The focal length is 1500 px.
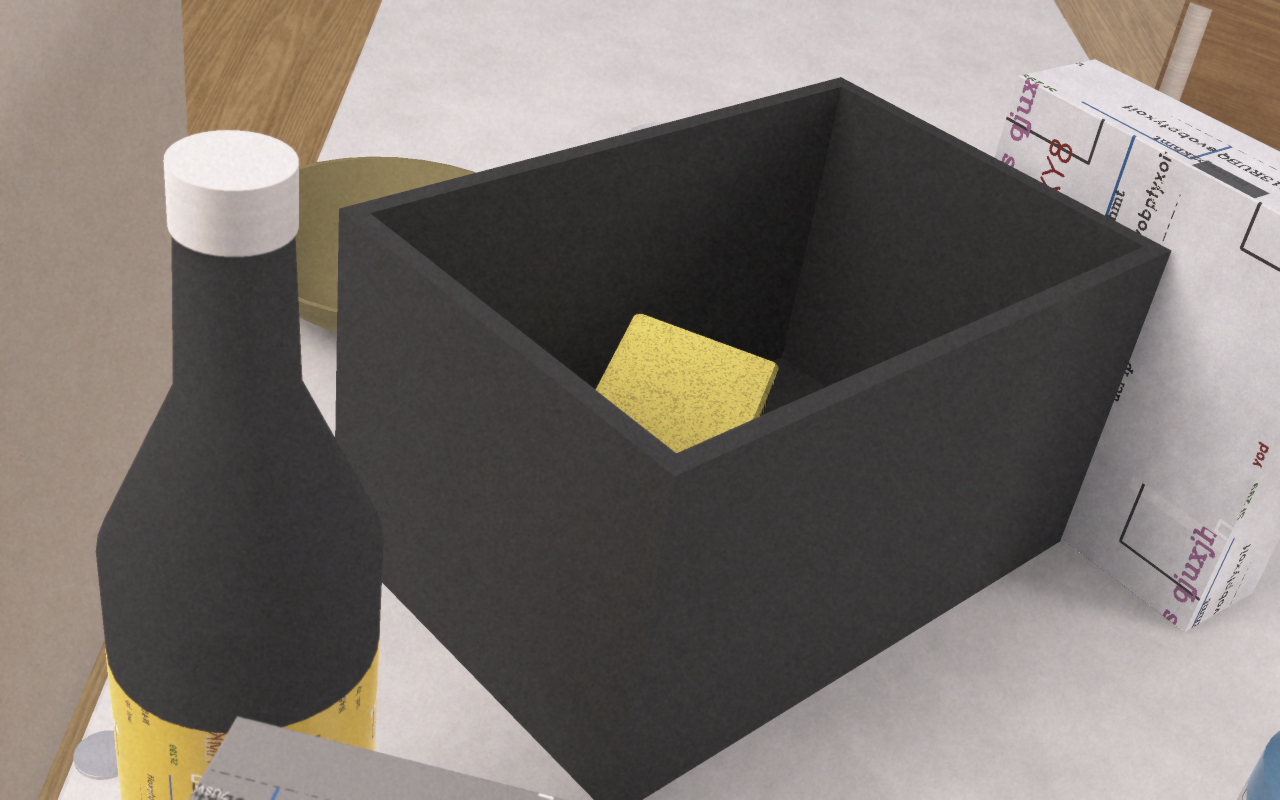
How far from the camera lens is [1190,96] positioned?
184.4 cm

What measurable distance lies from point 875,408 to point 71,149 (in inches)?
47.11

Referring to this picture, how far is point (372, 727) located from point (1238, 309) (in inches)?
16.30

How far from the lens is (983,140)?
1156 millimetres

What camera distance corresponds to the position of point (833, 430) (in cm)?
54.1

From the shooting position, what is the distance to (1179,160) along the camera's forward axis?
25.64 inches

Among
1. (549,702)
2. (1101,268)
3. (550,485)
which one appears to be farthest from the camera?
(1101,268)

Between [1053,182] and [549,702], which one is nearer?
[549,702]

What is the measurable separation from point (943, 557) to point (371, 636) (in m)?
0.326

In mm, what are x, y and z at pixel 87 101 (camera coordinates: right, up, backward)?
(-570, 308, -1552)

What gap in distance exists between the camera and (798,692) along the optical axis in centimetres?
64.0

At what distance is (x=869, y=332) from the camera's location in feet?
2.639

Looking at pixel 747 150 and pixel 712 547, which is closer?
pixel 712 547

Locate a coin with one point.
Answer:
(97, 756)

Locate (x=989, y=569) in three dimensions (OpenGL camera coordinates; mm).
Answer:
(166, -81, -715)

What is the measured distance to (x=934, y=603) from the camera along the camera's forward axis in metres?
0.691

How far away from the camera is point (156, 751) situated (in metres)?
0.412

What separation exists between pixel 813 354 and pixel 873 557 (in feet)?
0.786
